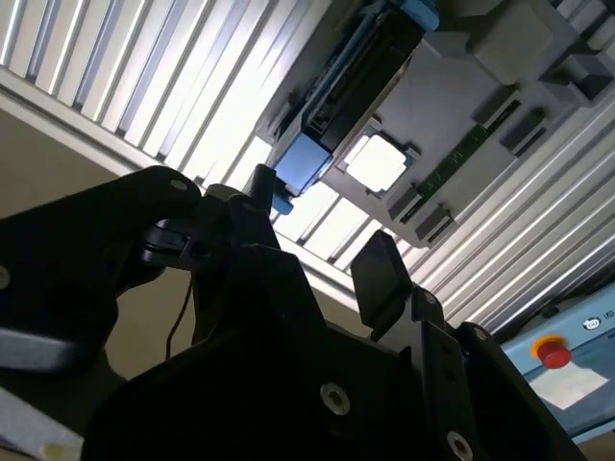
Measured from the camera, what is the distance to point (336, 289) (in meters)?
0.422

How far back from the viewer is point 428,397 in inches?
2.96

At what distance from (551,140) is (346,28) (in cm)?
21.1

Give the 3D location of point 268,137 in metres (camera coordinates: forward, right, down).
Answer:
(0.334, -0.034, -0.081)

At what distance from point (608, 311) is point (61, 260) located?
484mm

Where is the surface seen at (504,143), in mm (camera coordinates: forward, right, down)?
(331, 174, -76)

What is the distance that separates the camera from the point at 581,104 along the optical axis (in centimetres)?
28.7

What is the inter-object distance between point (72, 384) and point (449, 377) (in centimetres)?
7.2

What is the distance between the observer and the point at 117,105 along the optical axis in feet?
1.079

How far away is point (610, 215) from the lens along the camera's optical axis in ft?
1.240

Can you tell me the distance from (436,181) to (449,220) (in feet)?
0.136

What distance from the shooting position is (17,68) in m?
0.316

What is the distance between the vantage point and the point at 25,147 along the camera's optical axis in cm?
34.9

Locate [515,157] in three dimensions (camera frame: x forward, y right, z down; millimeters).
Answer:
(340, 188, -66)

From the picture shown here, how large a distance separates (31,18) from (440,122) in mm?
343

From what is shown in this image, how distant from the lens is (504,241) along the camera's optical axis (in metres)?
0.392

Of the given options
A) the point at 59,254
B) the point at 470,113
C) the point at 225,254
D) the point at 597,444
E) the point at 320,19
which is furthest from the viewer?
the point at 597,444

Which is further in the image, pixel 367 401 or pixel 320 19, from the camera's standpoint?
pixel 320 19

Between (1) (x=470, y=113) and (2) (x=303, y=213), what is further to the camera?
(2) (x=303, y=213)

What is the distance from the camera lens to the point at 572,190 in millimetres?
365

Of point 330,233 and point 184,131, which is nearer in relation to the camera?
point 184,131

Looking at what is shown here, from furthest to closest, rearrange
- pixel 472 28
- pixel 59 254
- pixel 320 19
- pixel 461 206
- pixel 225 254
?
pixel 461 206 > pixel 320 19 > pixel 472 28 > pixel 225 254 > pixel 59 254

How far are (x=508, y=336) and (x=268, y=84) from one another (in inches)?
15.67
